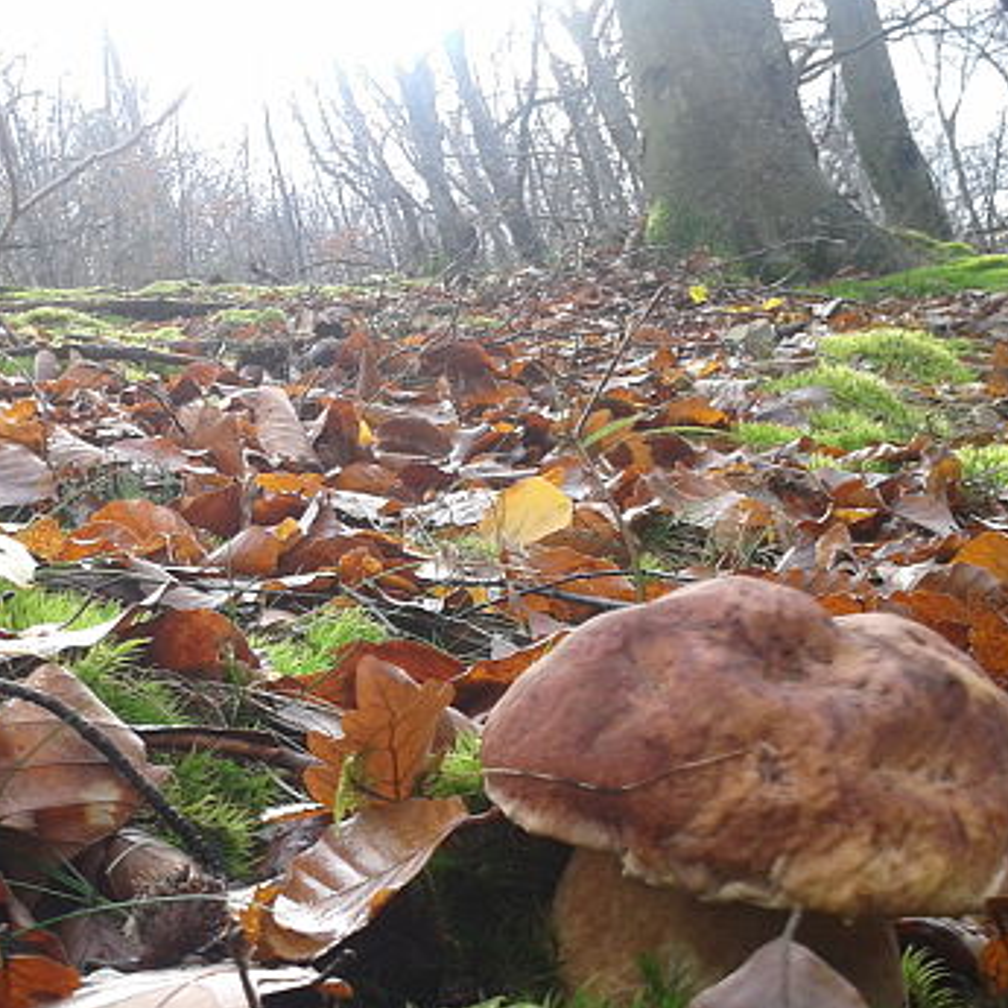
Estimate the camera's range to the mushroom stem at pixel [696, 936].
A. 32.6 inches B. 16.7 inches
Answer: B
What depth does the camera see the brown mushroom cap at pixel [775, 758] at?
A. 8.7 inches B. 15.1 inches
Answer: B
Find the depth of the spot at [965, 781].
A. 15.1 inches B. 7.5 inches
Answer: A
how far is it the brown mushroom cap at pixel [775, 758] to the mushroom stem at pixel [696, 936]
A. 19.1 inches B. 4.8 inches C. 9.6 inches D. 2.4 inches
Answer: D
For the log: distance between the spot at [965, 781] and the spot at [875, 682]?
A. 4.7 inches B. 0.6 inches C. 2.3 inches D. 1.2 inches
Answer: D
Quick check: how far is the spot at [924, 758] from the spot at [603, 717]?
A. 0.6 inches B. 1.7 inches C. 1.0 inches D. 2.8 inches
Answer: D
